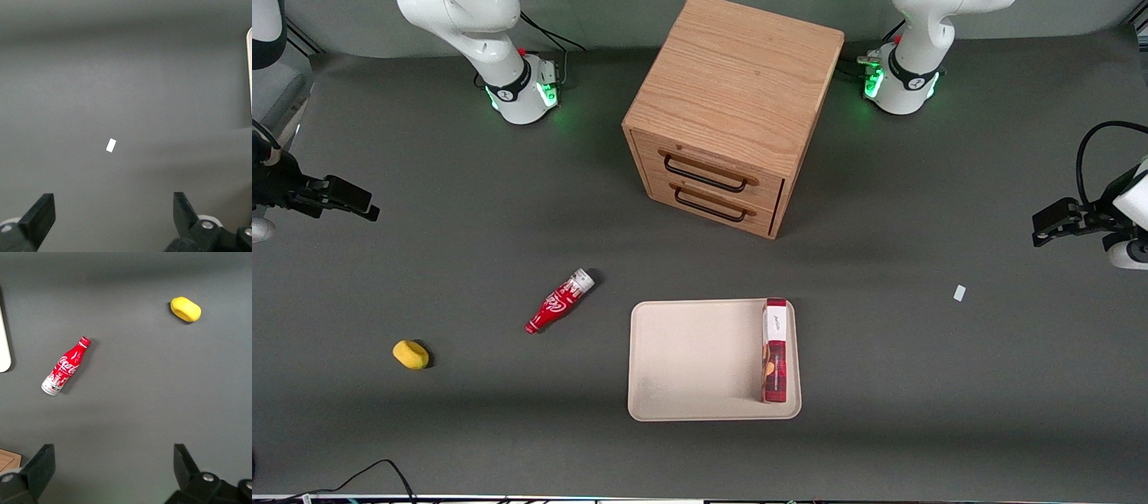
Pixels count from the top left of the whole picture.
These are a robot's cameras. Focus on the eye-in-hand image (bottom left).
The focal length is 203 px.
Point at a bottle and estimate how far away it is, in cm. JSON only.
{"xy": [65, 367], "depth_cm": 54.6}
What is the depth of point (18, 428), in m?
0.629
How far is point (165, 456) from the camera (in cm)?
63.7
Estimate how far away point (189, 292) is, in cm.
56.0
